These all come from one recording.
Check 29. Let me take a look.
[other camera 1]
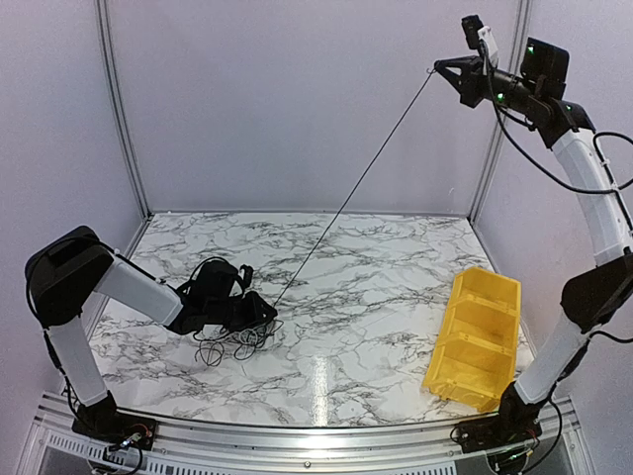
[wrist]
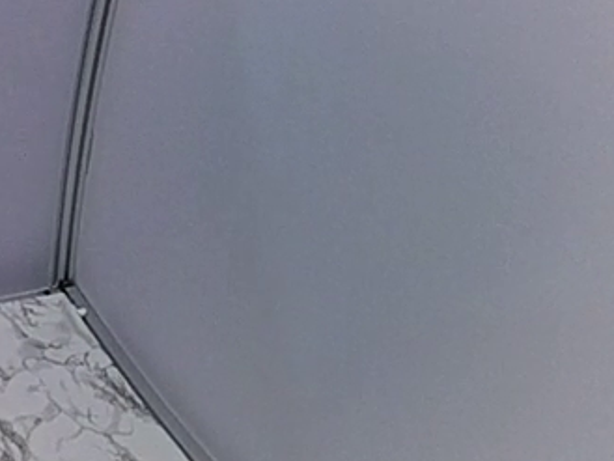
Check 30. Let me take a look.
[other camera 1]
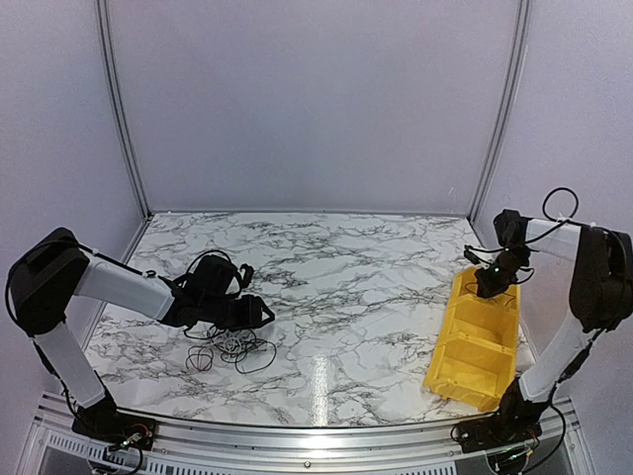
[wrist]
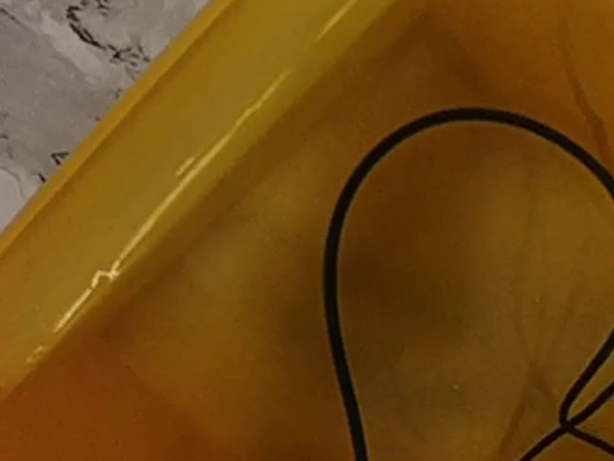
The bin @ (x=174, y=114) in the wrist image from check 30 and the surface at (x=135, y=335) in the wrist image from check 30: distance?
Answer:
6.5 cm
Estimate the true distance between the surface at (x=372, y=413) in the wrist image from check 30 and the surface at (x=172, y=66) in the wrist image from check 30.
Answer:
8.8 cm
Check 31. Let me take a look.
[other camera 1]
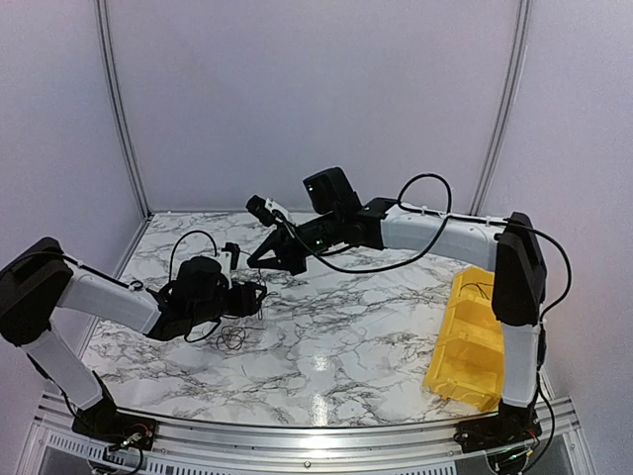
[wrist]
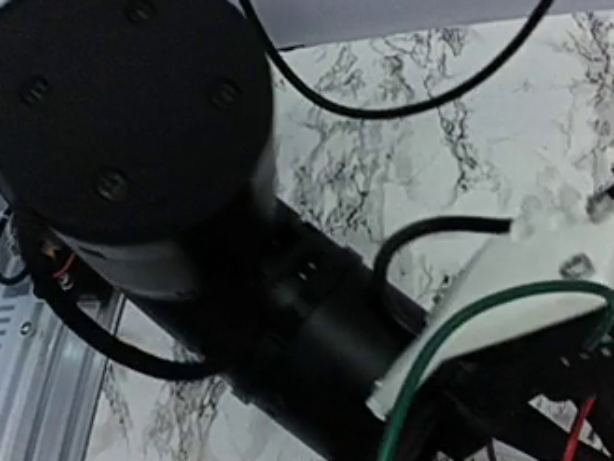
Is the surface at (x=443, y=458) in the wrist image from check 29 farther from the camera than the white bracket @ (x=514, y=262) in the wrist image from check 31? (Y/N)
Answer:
Y
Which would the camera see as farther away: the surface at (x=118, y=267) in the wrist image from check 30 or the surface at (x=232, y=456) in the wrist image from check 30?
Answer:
the surface at (x=232, y=456) in the wrist image from check 30
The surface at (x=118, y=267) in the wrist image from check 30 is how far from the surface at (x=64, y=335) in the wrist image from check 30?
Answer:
1.5 cm
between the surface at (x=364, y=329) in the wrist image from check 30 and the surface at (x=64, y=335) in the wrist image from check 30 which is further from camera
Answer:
the surface at (x=364, y=329) in the wrist image from check 30
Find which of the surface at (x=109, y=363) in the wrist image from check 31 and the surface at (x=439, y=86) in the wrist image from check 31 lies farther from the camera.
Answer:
the surface at (x=439, y=86) in the wrist image from check 31
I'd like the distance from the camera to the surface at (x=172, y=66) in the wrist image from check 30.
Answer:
9.1 cm
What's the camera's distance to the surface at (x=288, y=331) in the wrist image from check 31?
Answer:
17.5 cm
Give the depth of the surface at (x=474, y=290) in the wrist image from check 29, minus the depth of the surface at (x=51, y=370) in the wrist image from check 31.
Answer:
7.9 cm
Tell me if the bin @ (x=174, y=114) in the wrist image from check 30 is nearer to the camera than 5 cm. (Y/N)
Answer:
N
